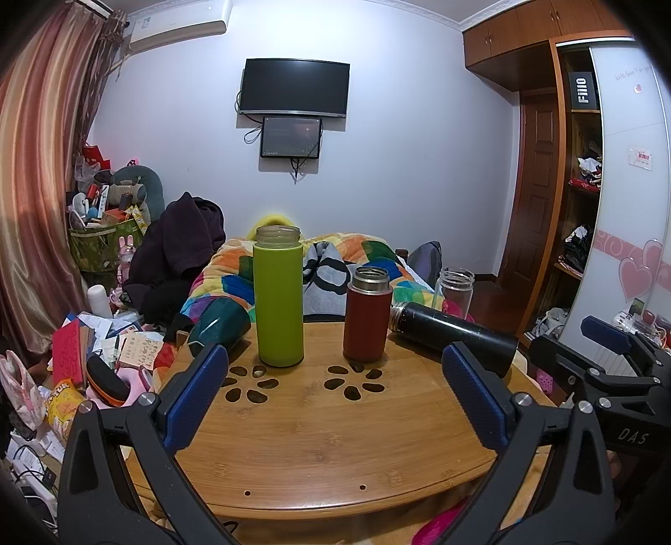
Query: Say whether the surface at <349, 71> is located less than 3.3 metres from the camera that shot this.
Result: Yes.
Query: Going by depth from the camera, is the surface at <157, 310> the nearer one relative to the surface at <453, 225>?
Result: Yes.
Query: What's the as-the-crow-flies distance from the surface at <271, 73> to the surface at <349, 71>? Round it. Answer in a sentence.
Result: As the crow flies, the surface at <271, 73> to the surface at <349, 71> is 0.6 metres.
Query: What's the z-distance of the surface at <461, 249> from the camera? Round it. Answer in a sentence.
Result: The surface at <461, 249> lies at roughly 2.2 metres from the camera.
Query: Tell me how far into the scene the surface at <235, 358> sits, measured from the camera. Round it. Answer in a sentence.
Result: The surface at <235, 358> appears at a camera distance of 0.3 metres.
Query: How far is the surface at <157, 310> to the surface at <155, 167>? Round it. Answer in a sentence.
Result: The distance separating the surface at <157, 310> and the surface at <155, 167> is roughly 1.4 metres.
